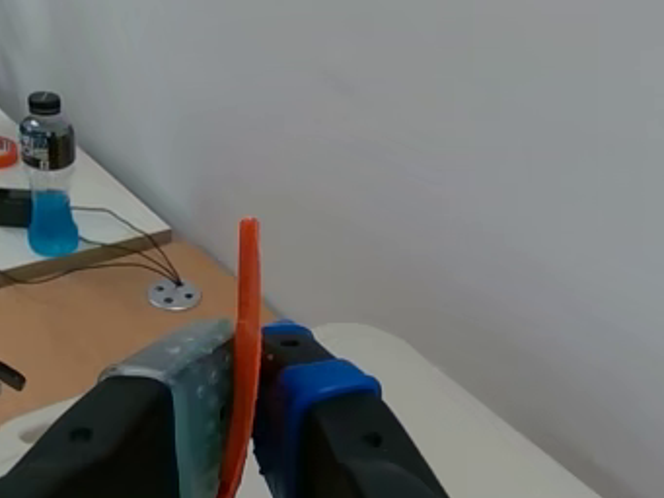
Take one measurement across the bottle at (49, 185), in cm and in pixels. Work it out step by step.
Real span ≈ 22.4 cm
Opposite edges: (45, 92), (52, 255)
Span in pixels = sqrt((52 - 45)^2 + (255 - 92)^2) = 163 px
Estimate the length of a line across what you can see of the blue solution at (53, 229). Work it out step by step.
Real span ≈ 8.9 cm
Opposite edges: (53, 191), (53, 255)
Span in pixels = 255 - 191 = 64 px
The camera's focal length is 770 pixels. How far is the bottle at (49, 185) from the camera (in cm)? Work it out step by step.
Distance = focal length * real span / span in pixels = 770 * 22.4 / 163 = 105.8 cm
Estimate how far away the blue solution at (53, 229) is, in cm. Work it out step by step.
Distance = focal length * real span / span in pixels = 770 * 8.9 / 64 = 107.1 cm
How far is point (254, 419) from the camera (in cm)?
12.1
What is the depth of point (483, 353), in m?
0.800
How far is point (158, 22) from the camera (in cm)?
105.2
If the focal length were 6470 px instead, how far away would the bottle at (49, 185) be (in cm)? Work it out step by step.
Distance = focal length * real span / span in pixels = 6470 * 22.4 / 163 = 889.1 cm
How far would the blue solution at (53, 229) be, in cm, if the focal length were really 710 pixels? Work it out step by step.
Distance = focal length * real span / span in pixels = 710 * 8.9 / 64 = 98.7 cm
